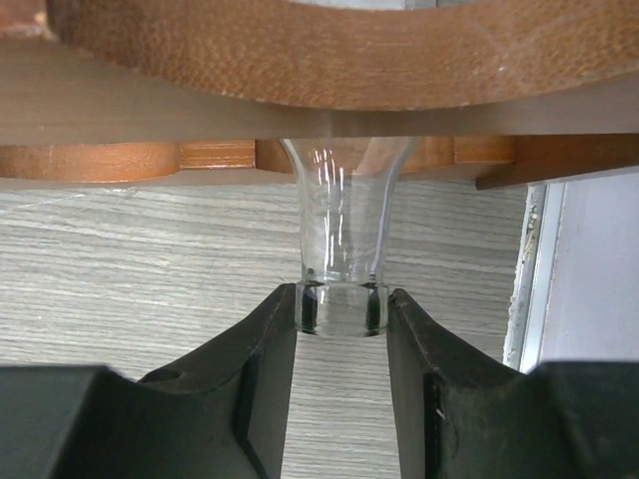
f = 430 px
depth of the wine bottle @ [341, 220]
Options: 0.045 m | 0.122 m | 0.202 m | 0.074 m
0.122 m
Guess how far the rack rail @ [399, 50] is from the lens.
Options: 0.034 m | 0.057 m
0.057 m
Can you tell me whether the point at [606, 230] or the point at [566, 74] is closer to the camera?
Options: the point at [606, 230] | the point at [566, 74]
the point at [566, 74]
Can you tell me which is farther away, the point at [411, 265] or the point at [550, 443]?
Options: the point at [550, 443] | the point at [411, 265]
the point at [411, 265]
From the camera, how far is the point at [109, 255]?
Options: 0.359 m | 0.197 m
0.197 m
